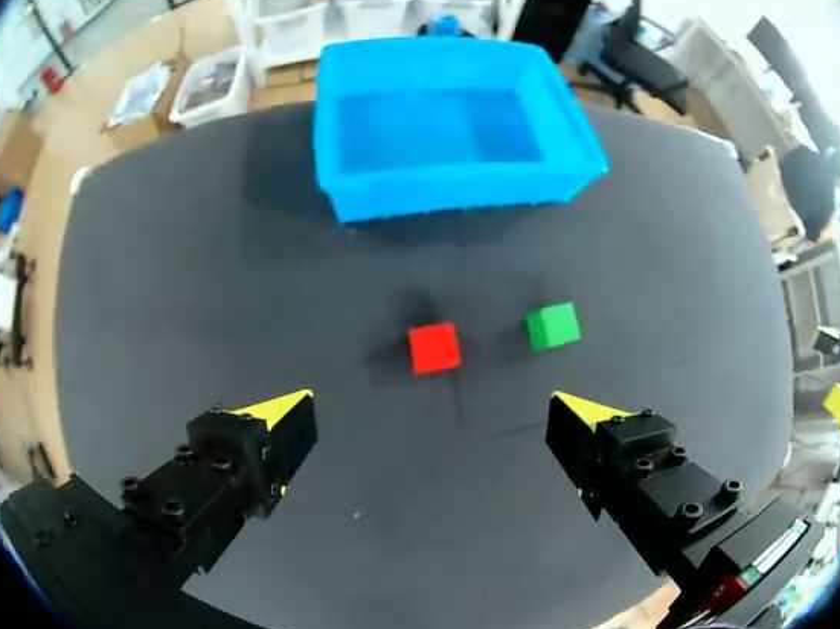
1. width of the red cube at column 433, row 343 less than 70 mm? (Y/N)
Y
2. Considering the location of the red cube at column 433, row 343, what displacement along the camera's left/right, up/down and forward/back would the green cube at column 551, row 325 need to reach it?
left by 90 mm, down by 9 mm, back by 15 mm
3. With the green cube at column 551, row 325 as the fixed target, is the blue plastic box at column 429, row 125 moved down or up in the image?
down
